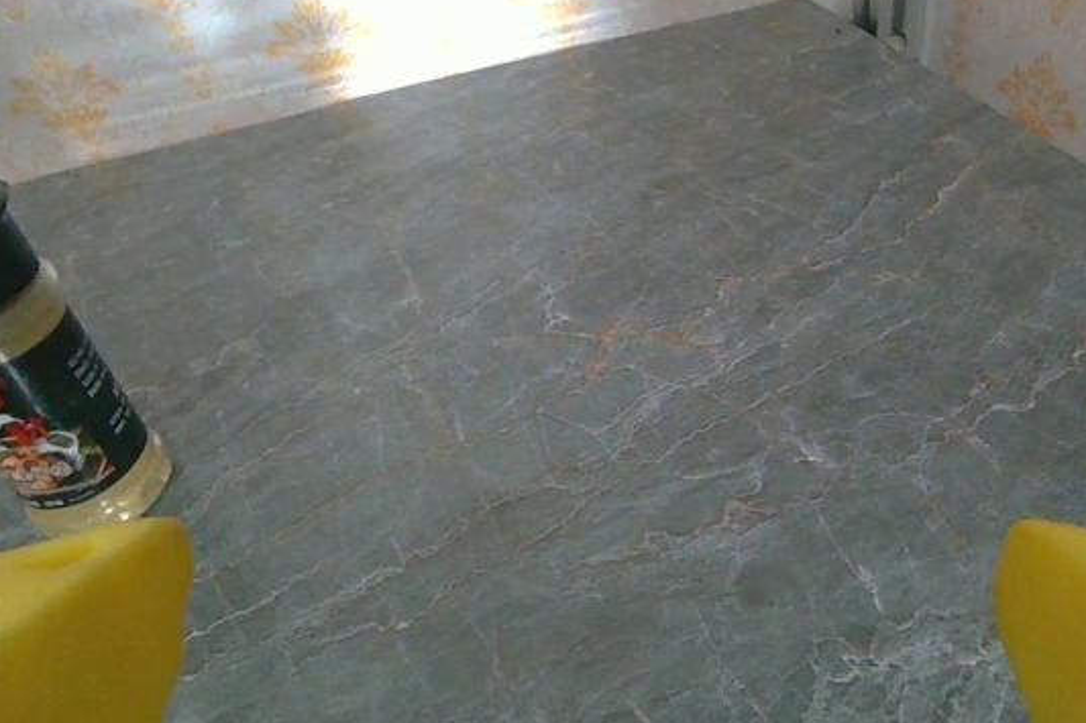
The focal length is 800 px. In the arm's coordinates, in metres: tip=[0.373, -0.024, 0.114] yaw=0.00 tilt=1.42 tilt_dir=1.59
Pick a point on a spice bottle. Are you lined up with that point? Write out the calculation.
Spice bottle: pixel (31, 390)
Spot straight below the gripper: below the picture
Offset right in the picture ≈ -0.153 m
Offset up in the picture ≈ 0.093 m
Picture right, in the arm's axes = (cos(yaw), sin(yaw)) = (cos(0.00), sin(0.00)) = (1.000, 0.000)
Picture up, in the arm's axes = (-sin(yaw), cos(yaw)) = (0.000, 1.000)
Move = offset right × picture right + offset up × picture up = -0.153 × (1.000, 0.000) + 0.093 × (0.000, 1.000) = (-0.153, 0.093) m
Target = tip + move = (0.373, -0.024) + (-0.153, 0.093) = (0.220, 0.069) m
Distance to move = √((-0.153)² + 0.093²) = 0.179 m
Lined up (within 0.02 m)? 0.179 ≥ 0.02, so no
